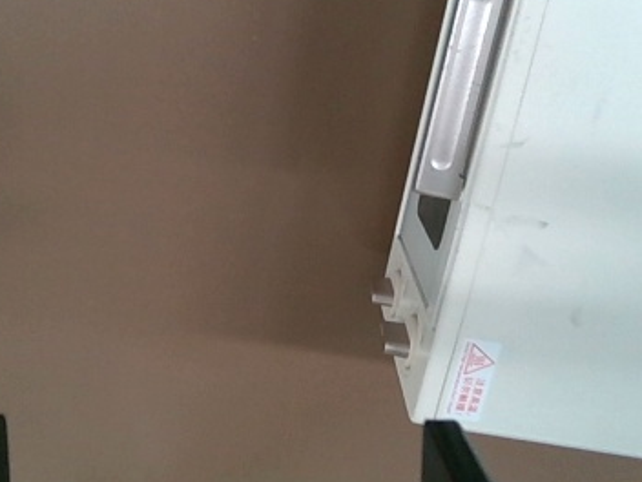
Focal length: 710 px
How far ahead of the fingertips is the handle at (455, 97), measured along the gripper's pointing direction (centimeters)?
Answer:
24.6 cm.
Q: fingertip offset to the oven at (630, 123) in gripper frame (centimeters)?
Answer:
Right: 19.9 cm / up: 5.4 cm / forward: 22.8 cm.
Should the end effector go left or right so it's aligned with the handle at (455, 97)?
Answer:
Right.
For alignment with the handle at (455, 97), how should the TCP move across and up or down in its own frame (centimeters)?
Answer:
Right: 11.0 cm / up: 6.7 cm.
